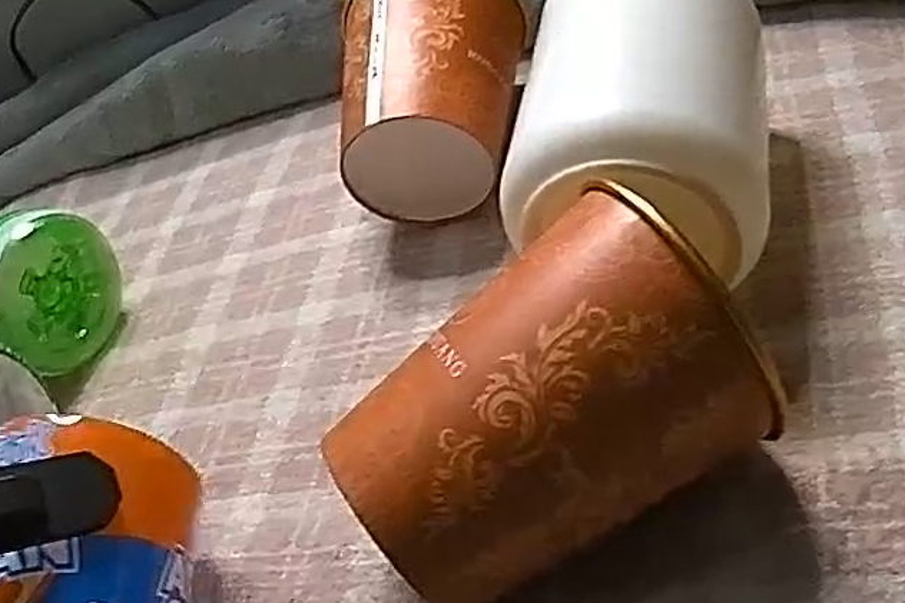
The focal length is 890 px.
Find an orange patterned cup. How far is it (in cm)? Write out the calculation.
Pixel: (602, 375)
Opposite edges: (355, 514), (723, 287)
Span in pixels = √((723 - 355)² + (514 - 287)²) = 432 px
True span ≈ 8.3 cm
Depth = focal length × true span / span in pixels = 890 × 8.3 / 432 = 17.1 cm
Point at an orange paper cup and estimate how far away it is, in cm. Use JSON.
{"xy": [436, 32], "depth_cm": 27.4}
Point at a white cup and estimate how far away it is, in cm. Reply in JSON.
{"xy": [650, 58], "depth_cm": 20.4}
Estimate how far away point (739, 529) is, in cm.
19.3
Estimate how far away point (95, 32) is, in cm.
41.9
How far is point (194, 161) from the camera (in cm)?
40.5
